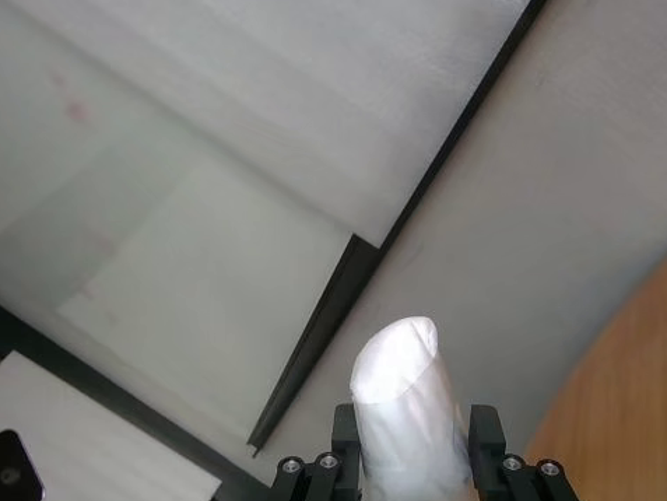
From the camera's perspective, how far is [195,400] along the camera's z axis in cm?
186.9

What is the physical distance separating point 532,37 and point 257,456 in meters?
1.82

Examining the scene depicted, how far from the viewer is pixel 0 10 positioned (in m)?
0.87

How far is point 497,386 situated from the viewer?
34.38 inches

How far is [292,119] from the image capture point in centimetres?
67.8

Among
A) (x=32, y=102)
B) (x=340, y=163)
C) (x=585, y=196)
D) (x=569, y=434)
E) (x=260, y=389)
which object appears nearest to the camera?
(x=569, y=434)

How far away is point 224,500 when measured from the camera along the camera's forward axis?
7.332ft

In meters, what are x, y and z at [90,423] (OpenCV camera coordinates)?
(-0.965, 0.689, 2.235)

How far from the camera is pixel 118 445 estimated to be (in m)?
2.21

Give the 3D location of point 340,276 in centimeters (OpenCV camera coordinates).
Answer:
(1.2, 4.2, 87.5)

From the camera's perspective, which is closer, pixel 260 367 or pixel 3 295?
pixel 260 367

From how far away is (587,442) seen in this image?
1.481 feet

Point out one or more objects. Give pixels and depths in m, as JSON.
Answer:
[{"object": "sandbag", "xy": [404, 403], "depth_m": 0.141}]

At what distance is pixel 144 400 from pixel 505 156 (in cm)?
203.6

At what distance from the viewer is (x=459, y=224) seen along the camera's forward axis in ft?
2.22

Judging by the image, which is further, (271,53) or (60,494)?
(60,494)

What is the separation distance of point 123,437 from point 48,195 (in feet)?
4.29

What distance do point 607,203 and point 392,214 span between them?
0.843ft
